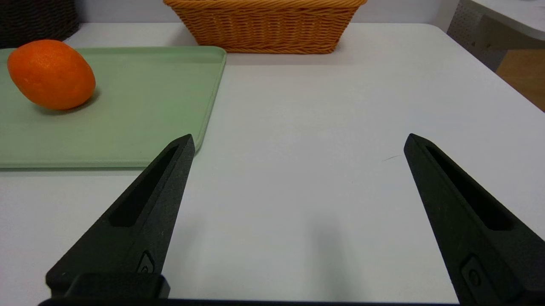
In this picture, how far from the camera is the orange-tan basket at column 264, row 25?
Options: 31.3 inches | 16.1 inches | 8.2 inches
16.1 inches
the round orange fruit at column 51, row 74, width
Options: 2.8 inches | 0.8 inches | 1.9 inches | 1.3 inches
2.8 inches
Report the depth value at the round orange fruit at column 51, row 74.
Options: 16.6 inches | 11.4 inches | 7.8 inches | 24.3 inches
11.4 inches
